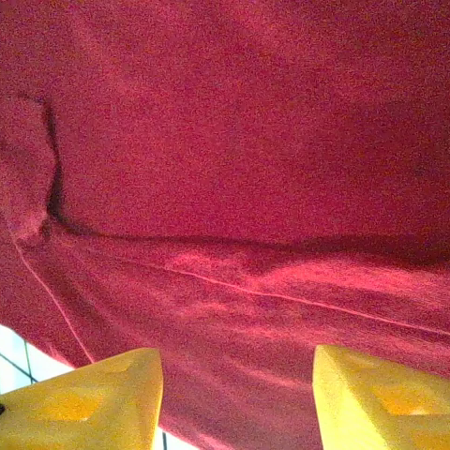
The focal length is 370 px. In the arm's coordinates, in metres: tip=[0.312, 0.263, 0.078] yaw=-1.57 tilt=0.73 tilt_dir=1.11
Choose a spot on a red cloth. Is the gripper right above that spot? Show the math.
Red cloth: pixel (228, 185)
Spot straight below the gripper: (335, 299)
Offset right in the image ≈ -0.050 m
Offset up in the image ≈ 0.042 m
Image right, in the arm's axes = (cos(yaw), sin(yaw)) = (cos(-1.57), sin(-1.57)) = (0.001, -1.000)
Image up, in the arm's axes = (-sin(yaw), cos(yaw)) = (1.000, 0.001)
Move = offset right × image right + offset up × image up = -0.050 × (0.001, -1.000) + 0.042 × (1.000, 0.001) = (0.042, 0.050) m
Goal = tip + move = (0.312, 0.263) + (0.042, 0.050) = (0.354, 0.313) m
Length of the move = √(0.042² + 0.050²) = 0.065 m
Lined up (within 0.02 m)? 0.065 ≥ 0.02, so no
